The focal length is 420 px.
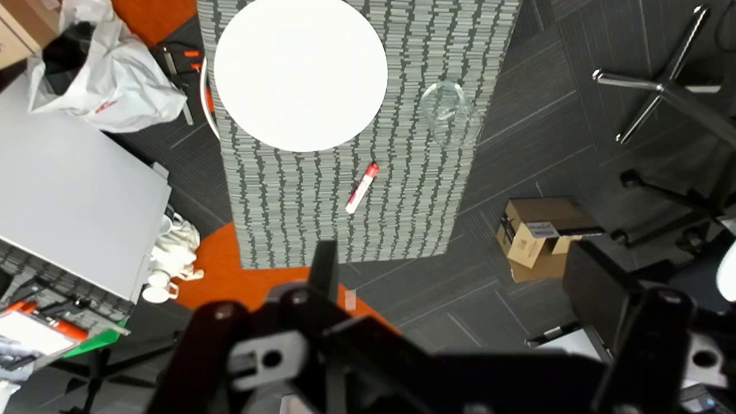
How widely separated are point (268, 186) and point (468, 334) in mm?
1929

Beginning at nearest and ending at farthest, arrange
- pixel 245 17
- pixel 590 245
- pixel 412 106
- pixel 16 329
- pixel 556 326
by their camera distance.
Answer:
pixel 590 245
pixel 245 17
pixel 412 106
pixel 16 329
pixel 556 326

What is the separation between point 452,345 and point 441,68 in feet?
6.784

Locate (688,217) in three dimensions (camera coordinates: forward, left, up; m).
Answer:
(1.860, -1.397, -0.044)

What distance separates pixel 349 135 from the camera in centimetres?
74.3

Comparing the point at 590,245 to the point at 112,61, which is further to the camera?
the point at 112,61

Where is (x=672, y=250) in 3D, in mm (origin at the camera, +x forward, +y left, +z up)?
(2098, -1496, -212)

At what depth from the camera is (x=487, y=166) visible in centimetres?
159.2

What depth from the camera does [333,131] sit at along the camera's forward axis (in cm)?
73.3

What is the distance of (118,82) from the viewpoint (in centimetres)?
99.6

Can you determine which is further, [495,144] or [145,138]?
[495,144]

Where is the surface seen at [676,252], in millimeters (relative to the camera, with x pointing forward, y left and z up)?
(2114, -1528, -225)

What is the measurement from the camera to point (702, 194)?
184.7cm

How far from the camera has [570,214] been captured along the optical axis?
1.680m

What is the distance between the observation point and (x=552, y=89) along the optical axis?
4.626 feet

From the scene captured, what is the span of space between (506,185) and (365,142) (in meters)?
1.064

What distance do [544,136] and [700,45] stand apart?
1.747ft

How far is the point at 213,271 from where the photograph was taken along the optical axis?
1771 millimetres

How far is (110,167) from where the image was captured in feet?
3.851

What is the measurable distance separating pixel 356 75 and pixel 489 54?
0.217m

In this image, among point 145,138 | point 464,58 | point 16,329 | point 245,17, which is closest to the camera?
point 245,17

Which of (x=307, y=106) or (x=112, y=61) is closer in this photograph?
(x=307, y=106)

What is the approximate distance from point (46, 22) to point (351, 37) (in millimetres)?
766
